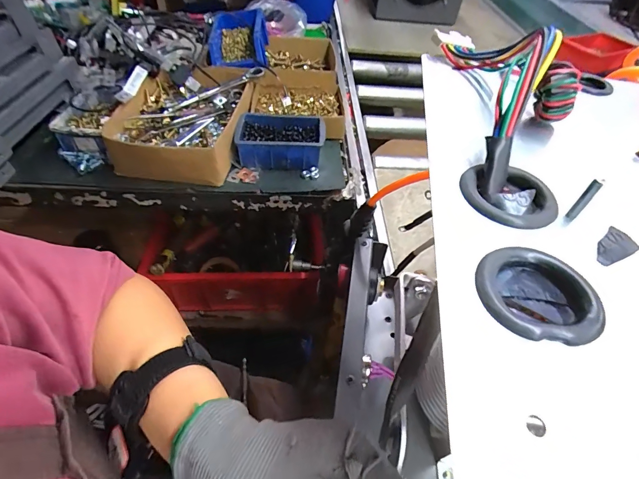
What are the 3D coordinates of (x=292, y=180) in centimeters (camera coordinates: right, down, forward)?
(-4.4, -9.7, 58.5)

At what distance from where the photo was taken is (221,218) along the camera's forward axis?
944 mm

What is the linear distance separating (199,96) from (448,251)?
61.0 cm

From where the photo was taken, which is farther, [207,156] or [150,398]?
[207,156]

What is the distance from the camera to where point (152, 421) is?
0.736ft

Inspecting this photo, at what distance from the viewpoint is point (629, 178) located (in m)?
0.185

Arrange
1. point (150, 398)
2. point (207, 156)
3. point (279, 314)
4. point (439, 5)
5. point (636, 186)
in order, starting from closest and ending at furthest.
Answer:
point (636, 186)
point (150, 398)
point (207, 156)
point (279, 314)
point (439, 5)

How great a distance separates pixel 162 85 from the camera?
0.649 meters

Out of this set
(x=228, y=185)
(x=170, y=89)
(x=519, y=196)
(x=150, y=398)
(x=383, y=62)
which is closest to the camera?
(x=519, y=196)

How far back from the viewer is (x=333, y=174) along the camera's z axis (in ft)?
1.967

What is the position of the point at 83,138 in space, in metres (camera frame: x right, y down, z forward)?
(-0.357, -0.153, 0.544)

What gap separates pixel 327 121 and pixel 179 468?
567 mm

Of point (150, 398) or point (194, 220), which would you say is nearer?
point (150, 398)

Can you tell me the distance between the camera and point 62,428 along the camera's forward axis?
0.194 metres

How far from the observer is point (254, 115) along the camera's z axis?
632 mm

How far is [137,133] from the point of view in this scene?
56.4 centimetres

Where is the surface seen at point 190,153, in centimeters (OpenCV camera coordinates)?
(-18.1, -12.0, 50.5)

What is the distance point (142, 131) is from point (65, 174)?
127mm

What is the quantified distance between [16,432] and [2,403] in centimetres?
1.6

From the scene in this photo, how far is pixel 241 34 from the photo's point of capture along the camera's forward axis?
72.4cm

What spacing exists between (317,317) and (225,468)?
68.6cm

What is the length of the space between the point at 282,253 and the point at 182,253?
0.255m

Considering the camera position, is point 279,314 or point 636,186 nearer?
point 636,186
